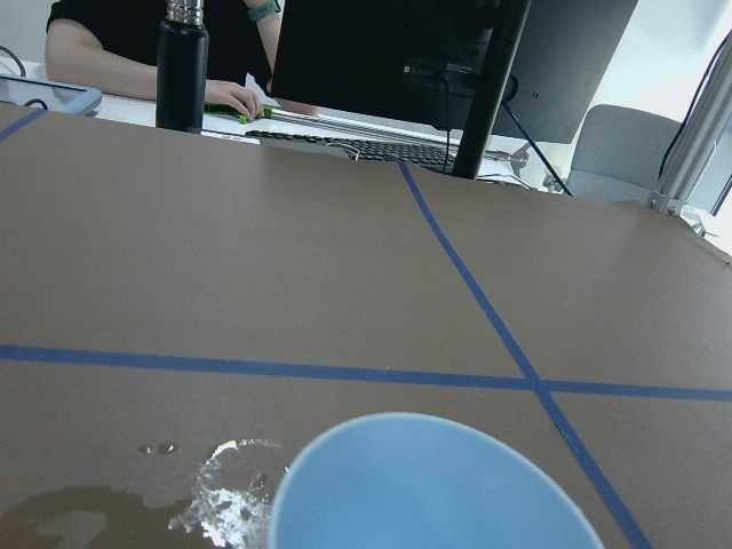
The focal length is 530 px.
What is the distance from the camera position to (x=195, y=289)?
0.326 m

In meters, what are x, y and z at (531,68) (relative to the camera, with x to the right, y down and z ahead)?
(0.248, -0.308, 0.793)

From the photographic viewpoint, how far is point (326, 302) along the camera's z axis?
347mm

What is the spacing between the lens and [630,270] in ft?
1.692

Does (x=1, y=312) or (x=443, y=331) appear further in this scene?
(x=443, y=331)

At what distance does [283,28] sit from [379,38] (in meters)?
0.126

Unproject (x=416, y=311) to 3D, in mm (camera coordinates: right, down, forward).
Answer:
(35, 27, 362)

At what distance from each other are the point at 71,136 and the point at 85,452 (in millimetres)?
397

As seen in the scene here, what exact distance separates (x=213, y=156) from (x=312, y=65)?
0.758ft

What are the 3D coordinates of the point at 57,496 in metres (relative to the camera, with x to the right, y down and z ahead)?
(-0.112, 0.082, 0.191)

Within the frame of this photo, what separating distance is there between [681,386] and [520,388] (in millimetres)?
127

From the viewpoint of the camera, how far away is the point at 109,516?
189 mm

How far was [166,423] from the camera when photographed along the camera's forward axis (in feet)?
0.759

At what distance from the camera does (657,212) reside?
0.729 meters

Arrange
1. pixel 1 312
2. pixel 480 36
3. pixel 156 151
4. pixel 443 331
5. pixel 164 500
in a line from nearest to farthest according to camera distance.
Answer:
1. pixel 164 500
2. pixel 1 312
3. pixel 443 331
4. pixel 156 151
5. pixel 480 36

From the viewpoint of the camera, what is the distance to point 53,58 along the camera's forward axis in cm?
99.3

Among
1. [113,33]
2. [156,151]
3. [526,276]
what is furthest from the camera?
[113,33]

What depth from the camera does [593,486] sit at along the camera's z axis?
0.254m

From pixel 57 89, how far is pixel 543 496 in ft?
3.283

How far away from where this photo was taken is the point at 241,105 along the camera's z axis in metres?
1.062

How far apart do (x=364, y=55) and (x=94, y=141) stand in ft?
1.191

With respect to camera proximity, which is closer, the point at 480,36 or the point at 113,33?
the point at 480,36
